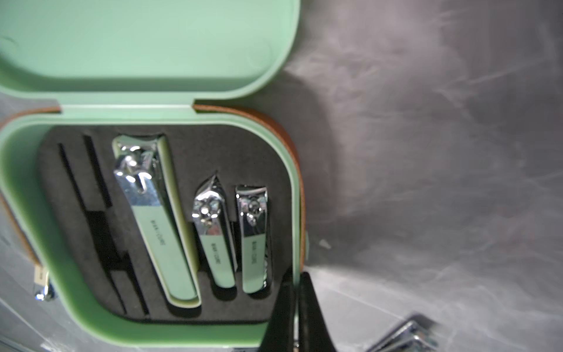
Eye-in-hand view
From the lens, the point at (x=139, y=149) is about 2.8 inches away.
The range from the camera to the point at (x=364, y=223) is 3.6 inches.
The distance from the camera to the point at (x=330, y=153) is 3.3 inches.
The point at (x=443, y=317) and the point at (x=139, y=149) sit about 6.1 inches from each other.
